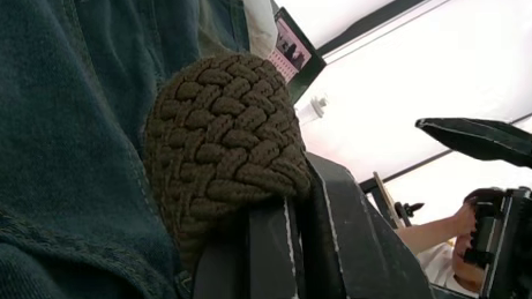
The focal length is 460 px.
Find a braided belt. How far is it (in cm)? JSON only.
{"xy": [225, 141], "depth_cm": 7.6}
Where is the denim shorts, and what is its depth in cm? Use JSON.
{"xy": [1, 105], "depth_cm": 14.5}
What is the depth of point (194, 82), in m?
0.086
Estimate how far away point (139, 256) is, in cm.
16.2
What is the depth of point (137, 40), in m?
0.264
